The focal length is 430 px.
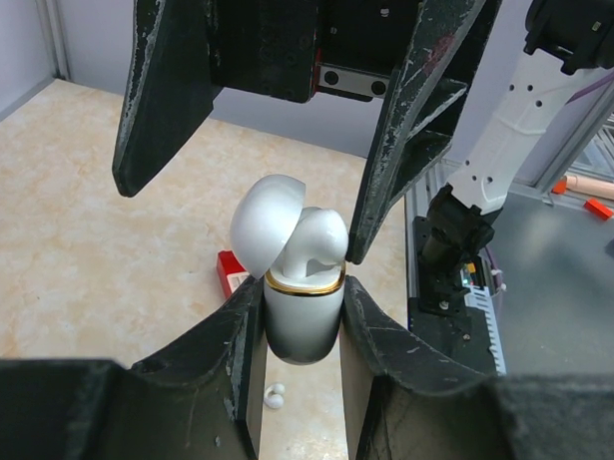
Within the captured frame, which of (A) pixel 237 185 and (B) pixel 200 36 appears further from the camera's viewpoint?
(A) pixel 237 185

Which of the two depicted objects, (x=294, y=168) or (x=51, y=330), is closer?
(x=51, y=330)

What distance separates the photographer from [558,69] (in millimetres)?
434

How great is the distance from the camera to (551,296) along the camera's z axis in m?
0.68

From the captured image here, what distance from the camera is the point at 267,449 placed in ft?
1.45

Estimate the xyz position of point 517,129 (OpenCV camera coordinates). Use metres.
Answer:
(0.235, -0.113, 0.483)

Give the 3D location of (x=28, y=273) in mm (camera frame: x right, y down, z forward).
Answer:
(-345, 54, 525)

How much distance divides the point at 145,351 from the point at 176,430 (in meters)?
0.48

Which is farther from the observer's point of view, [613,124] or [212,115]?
[613,124]

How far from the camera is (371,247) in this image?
684 mm

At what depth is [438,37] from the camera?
118 mm

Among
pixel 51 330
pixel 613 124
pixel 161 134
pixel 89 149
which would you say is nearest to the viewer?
pixel 161 134

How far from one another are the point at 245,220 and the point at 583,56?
443 mm

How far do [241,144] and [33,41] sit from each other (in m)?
0.44

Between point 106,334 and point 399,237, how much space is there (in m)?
0.46

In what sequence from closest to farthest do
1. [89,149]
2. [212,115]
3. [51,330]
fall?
[51,330] < [89,149] < [212,115]

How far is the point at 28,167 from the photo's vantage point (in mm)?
652

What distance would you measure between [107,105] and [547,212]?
876 millimetres

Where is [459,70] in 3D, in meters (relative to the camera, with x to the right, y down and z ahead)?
(0.053, -0.055, 0.149)

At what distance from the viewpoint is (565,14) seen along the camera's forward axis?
41.2 cm

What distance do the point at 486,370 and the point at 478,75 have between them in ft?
1.71

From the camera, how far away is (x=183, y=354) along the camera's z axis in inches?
3.14

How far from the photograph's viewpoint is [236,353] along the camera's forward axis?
0.08 m
